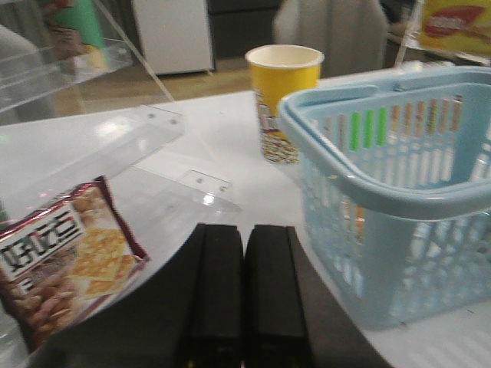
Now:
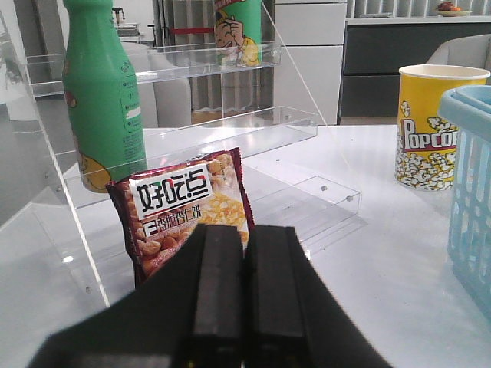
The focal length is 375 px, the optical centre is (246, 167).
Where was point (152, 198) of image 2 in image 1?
[19, 256]
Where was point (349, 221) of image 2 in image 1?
[226, 211]
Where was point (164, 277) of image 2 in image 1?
on the gripper
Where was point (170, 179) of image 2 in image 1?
[35, 232]
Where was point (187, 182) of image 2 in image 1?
[55, 229]
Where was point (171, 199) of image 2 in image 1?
[41, 251]
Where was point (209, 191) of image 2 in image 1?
[81, 229]
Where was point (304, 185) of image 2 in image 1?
[182, 179]
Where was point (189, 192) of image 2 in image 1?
[60, 237]
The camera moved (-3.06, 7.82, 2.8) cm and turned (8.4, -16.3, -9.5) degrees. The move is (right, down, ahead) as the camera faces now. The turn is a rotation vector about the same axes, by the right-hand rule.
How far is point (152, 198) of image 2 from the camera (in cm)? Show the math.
Same point in image 1: (19, 256)
Lens distortion: small
Corrected for the turn = (19, 256) rotated by (-8.4, 16.3, 9.5) degrees = (126, 274)
Parallax in y = 274 − 198 = 76 px
Pixels from centre = 274 − 167 = 107 px
Depth = (focal length × move down − pixels from centre × move ahead) ÷ parallax = (375 × 7.82 − 107 × 2.8) ÷ 76 = (2932.5 − 299.6) ÷ 76 = 2632.9 ÷ 76 = 34.6 cm
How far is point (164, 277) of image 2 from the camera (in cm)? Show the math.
Same point in image 1: it moves with the camera, so can't triangulate
Depth by eye ≈ 8.3 cm
